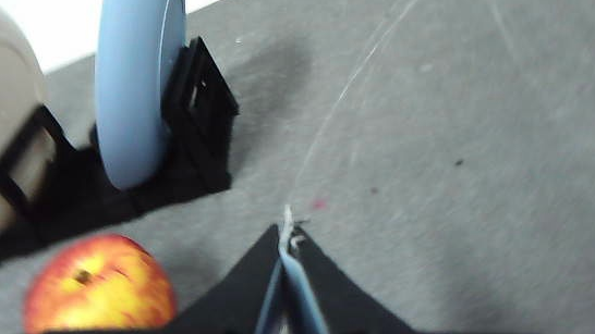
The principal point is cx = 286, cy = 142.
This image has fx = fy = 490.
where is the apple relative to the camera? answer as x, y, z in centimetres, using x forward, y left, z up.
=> (23.7, 8.7, -6.8)
